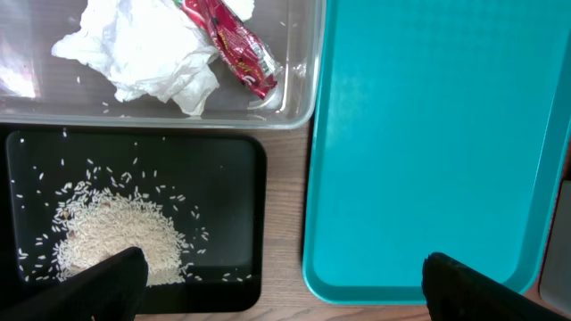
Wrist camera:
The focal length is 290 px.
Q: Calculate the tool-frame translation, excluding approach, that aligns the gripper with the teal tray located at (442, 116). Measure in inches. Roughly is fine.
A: You'd move 7 in right and 1 in down.
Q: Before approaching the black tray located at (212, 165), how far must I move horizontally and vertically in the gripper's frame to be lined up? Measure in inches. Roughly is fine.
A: Shift 3 in left and 3 in down.
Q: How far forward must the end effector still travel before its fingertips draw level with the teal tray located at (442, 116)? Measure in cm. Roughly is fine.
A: 25 cm more.
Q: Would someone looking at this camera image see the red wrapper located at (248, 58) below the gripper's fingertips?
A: No.
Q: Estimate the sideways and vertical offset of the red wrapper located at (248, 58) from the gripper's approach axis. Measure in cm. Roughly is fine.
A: Shift 3 cm left and 4 cm up.
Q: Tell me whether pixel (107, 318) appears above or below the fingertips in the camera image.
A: In the camera image, pixel (107, 318) is below the fingertips.
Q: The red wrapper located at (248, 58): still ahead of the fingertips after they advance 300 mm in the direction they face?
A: no
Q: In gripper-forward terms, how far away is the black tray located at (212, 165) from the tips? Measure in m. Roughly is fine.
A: 0.21 m from the fingertips.
